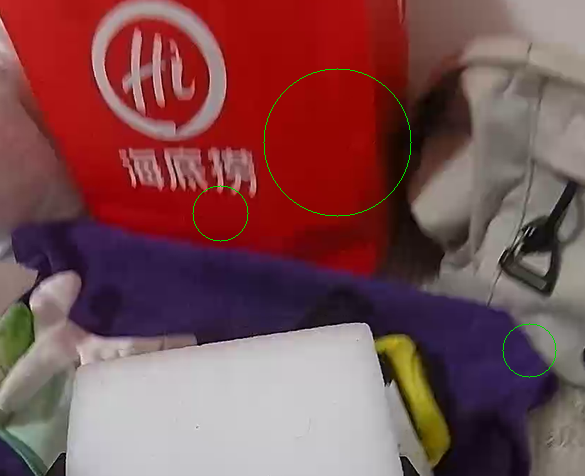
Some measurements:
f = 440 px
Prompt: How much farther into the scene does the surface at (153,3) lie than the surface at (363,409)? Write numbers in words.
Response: ten centimetres

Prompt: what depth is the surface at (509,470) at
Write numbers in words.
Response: sixteen centimetres

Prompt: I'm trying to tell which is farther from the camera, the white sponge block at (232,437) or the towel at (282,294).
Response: the towel

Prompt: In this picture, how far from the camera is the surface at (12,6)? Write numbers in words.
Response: twenty-one centimetres

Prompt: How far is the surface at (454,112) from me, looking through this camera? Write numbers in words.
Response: twenty-five centimetres

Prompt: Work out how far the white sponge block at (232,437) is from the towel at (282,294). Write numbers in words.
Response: seventeen centimetres

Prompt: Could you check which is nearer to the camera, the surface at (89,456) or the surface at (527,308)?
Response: the surface at (89,456)

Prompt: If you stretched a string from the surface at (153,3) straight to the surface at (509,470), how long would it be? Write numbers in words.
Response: twenty-eight centimetres

